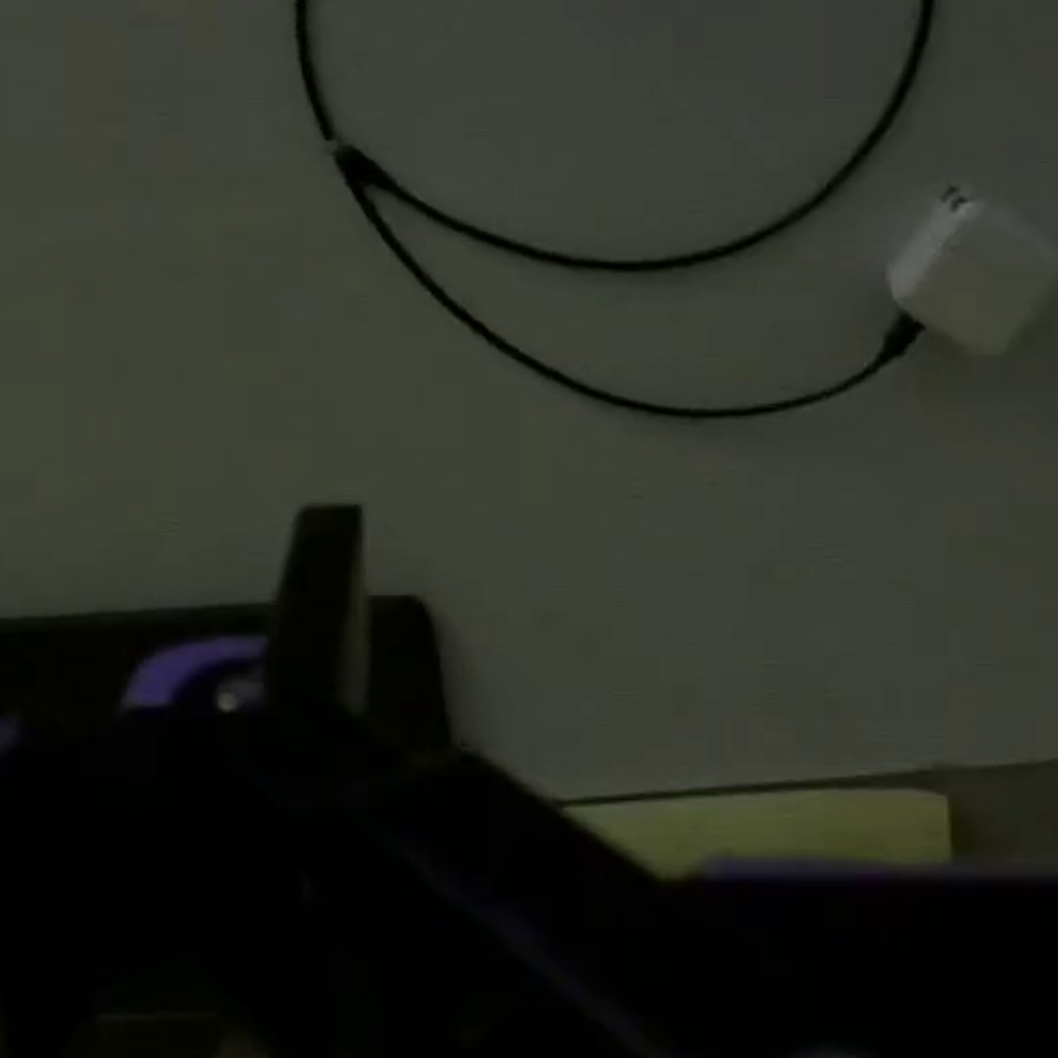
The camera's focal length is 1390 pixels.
- width check, the plug block vs 11 cm: is it wider
A) Yes B) No
- B
- What's the depth of the plug block in this frame?
A) 31 cm B) 48 cm
- B
